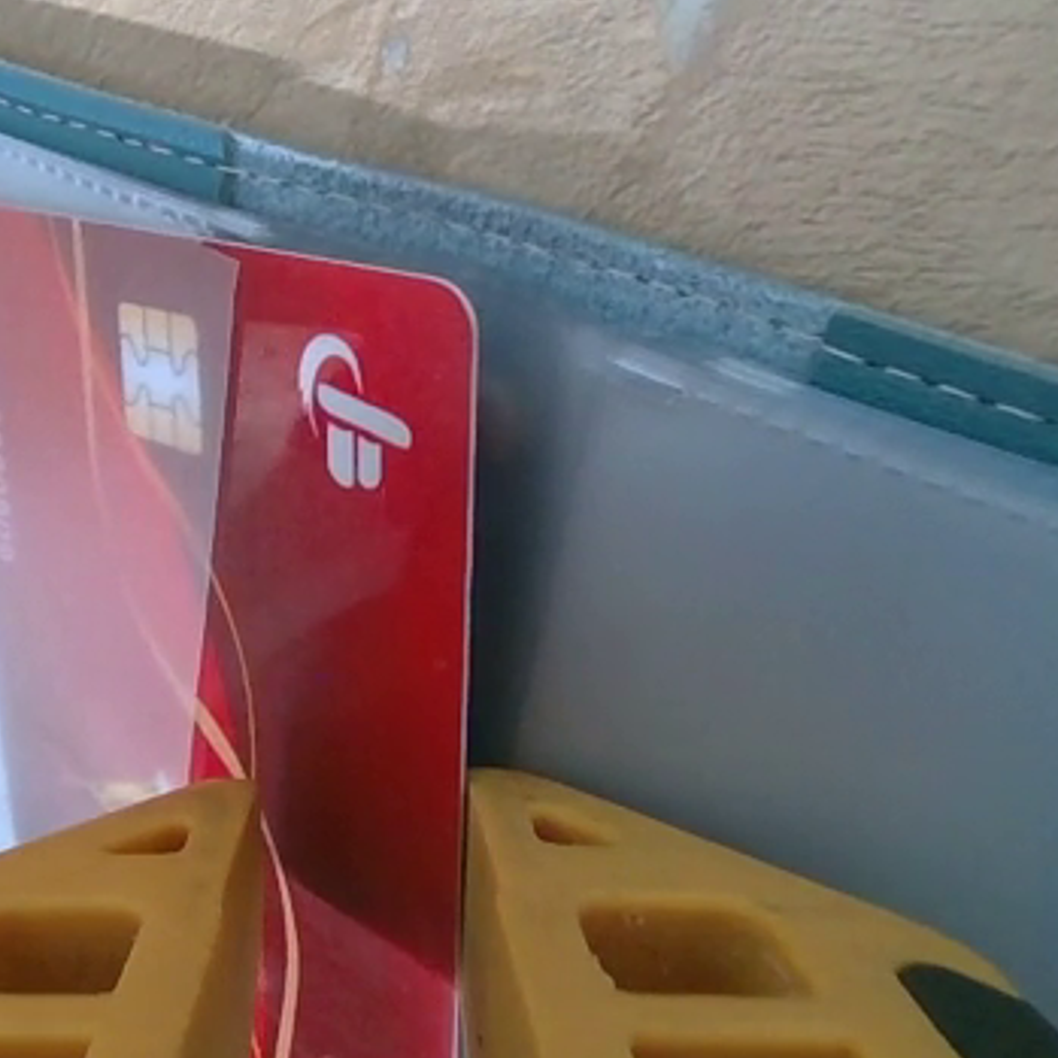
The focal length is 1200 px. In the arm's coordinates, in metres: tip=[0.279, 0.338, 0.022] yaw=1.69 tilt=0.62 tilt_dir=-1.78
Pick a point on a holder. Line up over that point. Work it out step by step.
Holder: at (971, 680)
Spot straight below the gripper: (365, 829)
Error right in the picture ≈ 0.040 m
Error up in the picture ≈ 0.022 m
Picture right, in the arm's axes = (cos(yaw), sin(yaw)) = (cos(1.69), sin(1.69)) = (-0.119, 0.993)
Picture up, in the arm's axes = (-sin(yaw), cos(yaw)) = (-0.993, -0.119)
Move = error right × picture right + error up × picture up = 0.040 × (-0.119, 0.993) + 0.022 × (-0.993, -0.119) = (-0.027, 0.037) m
Target = tip + move = (0.279, 0.338) + (-0.027, 0.037) = (0.252, 0.375) m
Distance to move = √((-0.027)² + 0.037²) = 0.046 m
Lined up before the move (within 0.02 m)? 0.046 ≥ 0.02, so no
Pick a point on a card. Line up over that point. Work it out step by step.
Card: at (274, 498)
Spot straight below the gripper: (365, 829)
Error right in the picture ≈ -0.006 m
Error up in the picture ≈ 0.027 m
Picture right, in the arm's axes = (cos(yaw), sin(yaw)) = (cos(1.69), sin(1.69)) = (-0.119, 0.993)
Picture up, in the arm's axes = (-sin(yaw), cos(yaw)) = (-0.993, -0.119)
Move = error right × picture right + error up × picture up = -0.006 × (-0.119, 0.993) + 0.027 × (-0.993, -0.119) = (-0.026, -0.009) m
Target = tip + move = (0.279, 0.338) + (-0.026, -0.009) = (0.253, 0.329) m
Distance to move = √((-0.026)² + (-0.009)²) = 0.028 m
Lined up before the move (within 0.02 m)? 0.028 ≥ 0.02, so no
